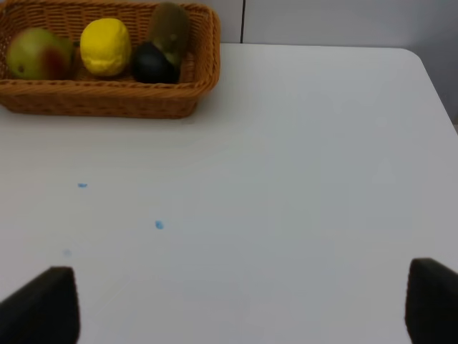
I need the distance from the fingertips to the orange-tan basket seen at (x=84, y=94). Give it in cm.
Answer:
41.8 cm
